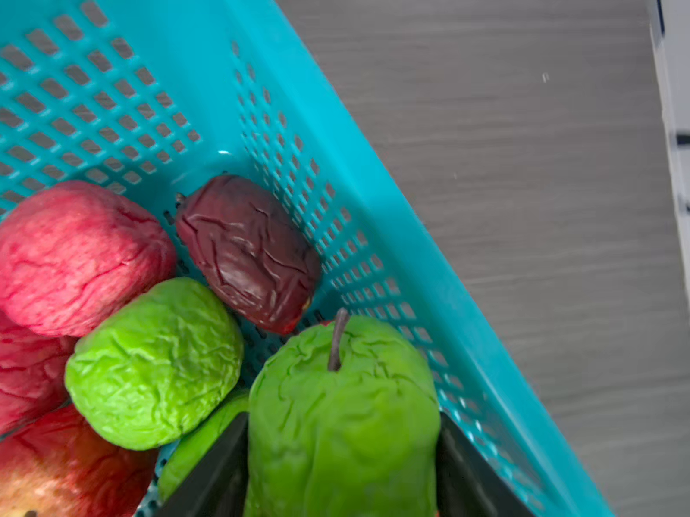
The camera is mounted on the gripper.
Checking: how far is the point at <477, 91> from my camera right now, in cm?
Depth: 21.2 centimetres.
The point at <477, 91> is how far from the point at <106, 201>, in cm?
roughly 24.1 centimetres
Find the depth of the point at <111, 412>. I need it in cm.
That's 12.1 centimetres.
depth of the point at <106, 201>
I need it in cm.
Looks like 14.2 centimetres.
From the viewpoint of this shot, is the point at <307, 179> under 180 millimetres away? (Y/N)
Y.
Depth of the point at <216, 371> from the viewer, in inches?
Looks like 5.5 inches.
